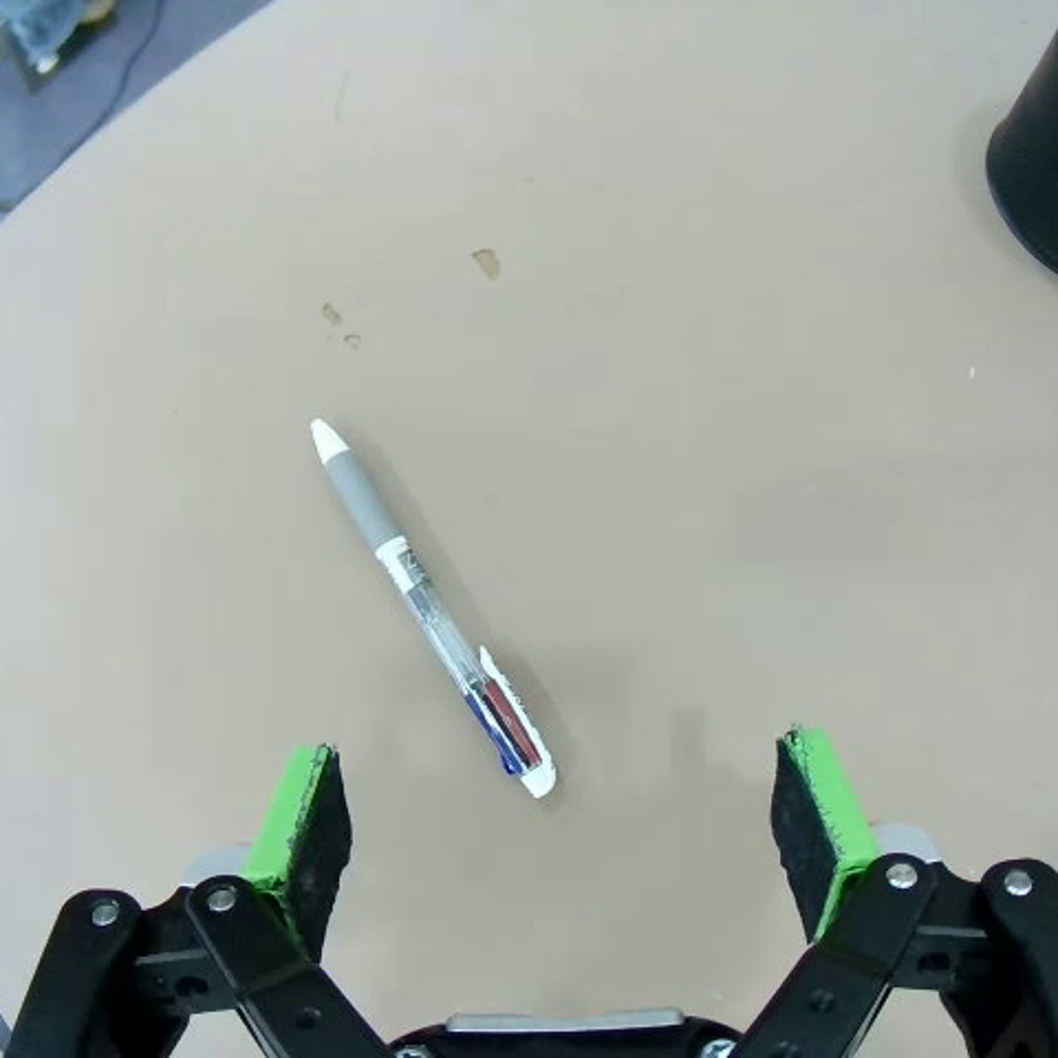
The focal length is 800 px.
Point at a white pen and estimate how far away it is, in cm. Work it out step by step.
Location: (430, 613)
Edge pixels: (320, 420), (548, 794)
Size in pixels = √((548 − 320)² + (794 − 420)²) = 438 px
True size ≈ 14.0 cm
Depth = focal length × true size ÷ size in pixels = 800 × 14.0 ÷ 438 = 25.6 cm
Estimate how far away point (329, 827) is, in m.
0.127
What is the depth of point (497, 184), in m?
0.267
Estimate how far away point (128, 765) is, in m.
0.260
